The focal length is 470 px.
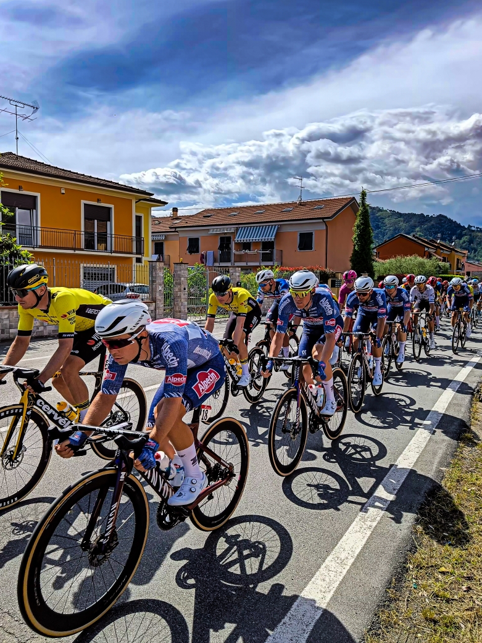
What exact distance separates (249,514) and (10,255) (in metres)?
13.0

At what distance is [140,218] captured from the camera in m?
29.7

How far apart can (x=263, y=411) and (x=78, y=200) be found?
22.3 meters

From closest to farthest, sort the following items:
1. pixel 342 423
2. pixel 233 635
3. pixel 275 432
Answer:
pixel 233 635, pixel 275 432, pixel 342 423

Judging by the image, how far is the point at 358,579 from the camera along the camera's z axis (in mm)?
3067

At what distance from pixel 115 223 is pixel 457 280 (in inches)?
775

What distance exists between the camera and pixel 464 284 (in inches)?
549

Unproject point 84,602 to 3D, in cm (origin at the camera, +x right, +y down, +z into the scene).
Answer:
(-87, 156, 259)

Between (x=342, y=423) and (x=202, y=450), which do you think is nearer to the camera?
(x=202, y=450)

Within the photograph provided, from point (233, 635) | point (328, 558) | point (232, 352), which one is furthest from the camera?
point (232, 352)

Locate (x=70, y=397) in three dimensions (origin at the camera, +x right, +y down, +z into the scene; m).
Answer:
(-1.70, 0.76, 4.64)

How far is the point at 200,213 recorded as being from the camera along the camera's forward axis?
4904 cm

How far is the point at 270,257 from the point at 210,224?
6773 mm

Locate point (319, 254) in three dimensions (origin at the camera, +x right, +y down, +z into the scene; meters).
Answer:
(6.62, -5.64, 39.65)

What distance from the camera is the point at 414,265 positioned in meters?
45.2

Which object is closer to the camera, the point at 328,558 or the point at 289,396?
the point at 328,558

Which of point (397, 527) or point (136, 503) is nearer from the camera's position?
point (136, 503)

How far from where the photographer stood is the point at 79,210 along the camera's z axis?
25.7 m

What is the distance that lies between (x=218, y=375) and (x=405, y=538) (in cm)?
186

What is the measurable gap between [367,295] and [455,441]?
283 centimetres

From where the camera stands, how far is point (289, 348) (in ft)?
31.5

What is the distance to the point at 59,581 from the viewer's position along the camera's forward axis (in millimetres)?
2627

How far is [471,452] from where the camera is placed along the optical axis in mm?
5447
